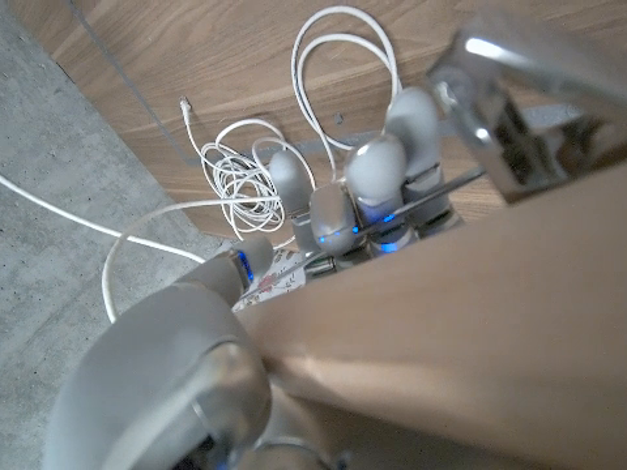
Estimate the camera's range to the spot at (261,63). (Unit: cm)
37.2 cm

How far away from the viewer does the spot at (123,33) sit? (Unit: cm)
45.9 cm

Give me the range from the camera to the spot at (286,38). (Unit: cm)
33.3 cm

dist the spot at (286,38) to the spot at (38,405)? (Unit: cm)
88.3 cm

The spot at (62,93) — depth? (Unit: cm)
64.2 cm

